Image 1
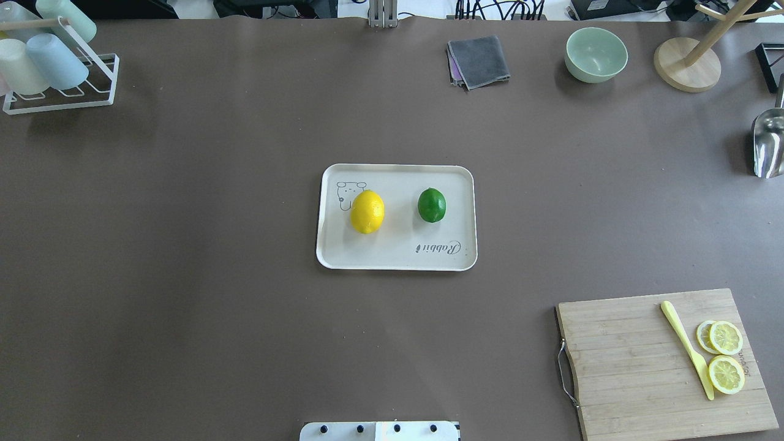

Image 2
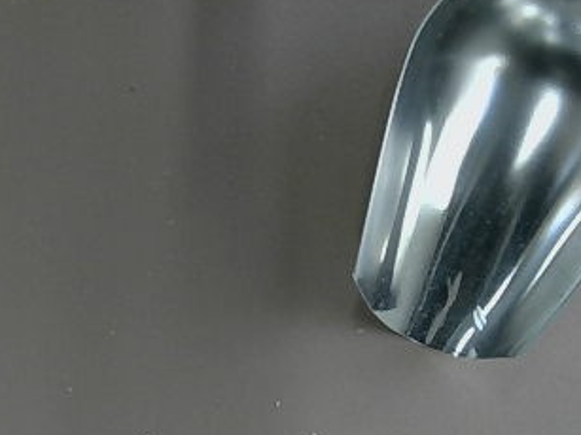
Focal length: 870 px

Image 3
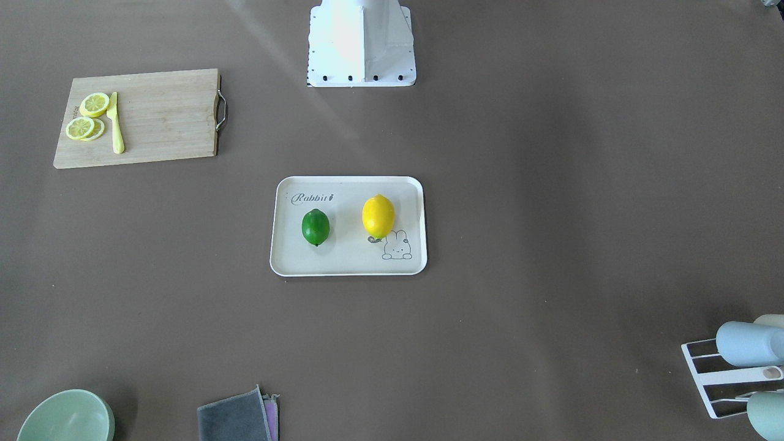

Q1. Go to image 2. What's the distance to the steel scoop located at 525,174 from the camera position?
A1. 31.6 centimeters

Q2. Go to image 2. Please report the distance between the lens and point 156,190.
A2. 35.1 centimeters

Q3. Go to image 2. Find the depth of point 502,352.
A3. 31.5 centimeters

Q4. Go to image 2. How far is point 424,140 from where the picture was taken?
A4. 31.6 centimeters

